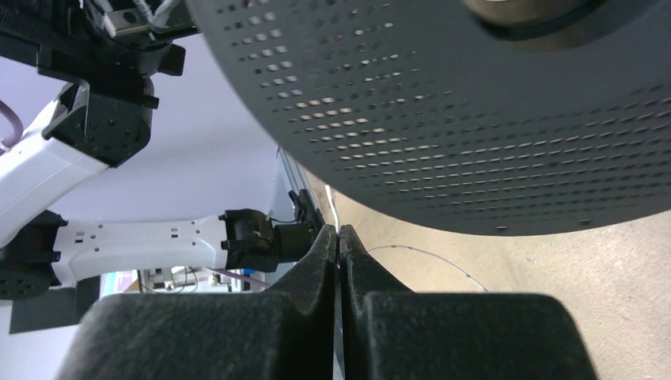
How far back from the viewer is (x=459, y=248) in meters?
0.278

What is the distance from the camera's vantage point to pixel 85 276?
1.406 feet

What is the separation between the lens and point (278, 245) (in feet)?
1.730

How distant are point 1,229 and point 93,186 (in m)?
0.397

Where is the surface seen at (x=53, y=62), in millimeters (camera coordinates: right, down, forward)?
(-203, -94, 239)

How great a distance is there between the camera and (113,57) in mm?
252

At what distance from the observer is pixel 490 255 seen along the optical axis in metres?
0.249

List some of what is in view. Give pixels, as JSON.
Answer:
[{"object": "thread-thin pale cable", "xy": [335, 218]}]

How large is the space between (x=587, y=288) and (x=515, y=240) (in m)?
0.051

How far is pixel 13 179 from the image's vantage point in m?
0.300

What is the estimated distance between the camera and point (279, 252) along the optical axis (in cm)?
52.4

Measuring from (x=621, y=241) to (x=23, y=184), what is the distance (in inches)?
17.78

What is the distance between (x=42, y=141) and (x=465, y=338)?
0.367 m

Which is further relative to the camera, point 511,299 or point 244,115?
point 244,115

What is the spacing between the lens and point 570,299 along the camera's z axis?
19.7 cm

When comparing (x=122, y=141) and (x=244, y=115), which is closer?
(x=122, y=141)

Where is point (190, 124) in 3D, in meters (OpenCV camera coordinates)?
(-0.301, -0.141, 0.679)

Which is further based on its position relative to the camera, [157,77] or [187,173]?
[187,173]
